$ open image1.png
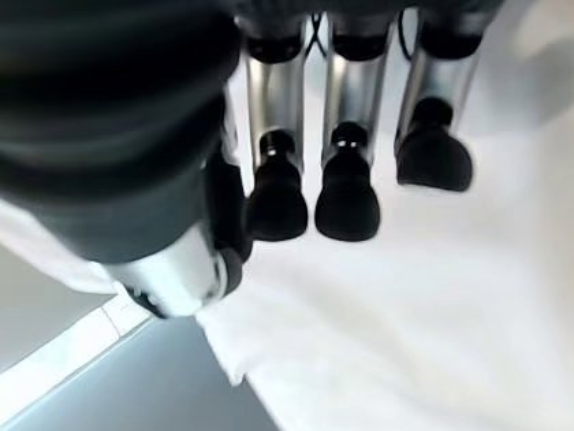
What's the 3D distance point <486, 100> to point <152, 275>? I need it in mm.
about 160 millimeters
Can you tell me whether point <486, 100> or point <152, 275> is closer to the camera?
point <152, 275>
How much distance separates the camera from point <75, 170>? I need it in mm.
about 66 millimeters
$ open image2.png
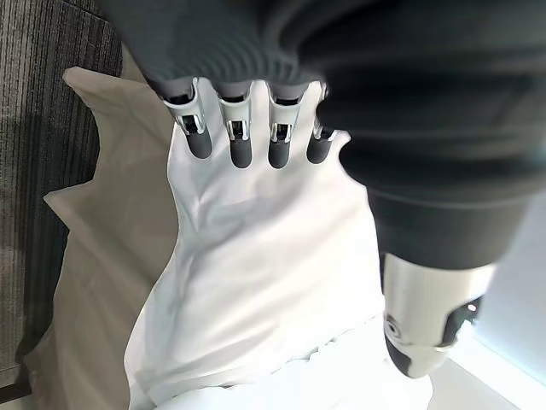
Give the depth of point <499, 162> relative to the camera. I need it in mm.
about 49 millimeters
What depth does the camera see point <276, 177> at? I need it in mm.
about 238 millimeters
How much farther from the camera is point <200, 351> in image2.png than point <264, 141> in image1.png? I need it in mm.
118 millimeters
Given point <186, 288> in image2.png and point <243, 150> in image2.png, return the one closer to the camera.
point <243, 150> in image2.png
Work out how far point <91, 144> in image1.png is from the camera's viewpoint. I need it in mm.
about 61 millimeters
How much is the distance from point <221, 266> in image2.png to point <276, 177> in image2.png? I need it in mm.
about 95 millimeters
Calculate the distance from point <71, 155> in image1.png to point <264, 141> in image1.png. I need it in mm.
about 84 millimeters
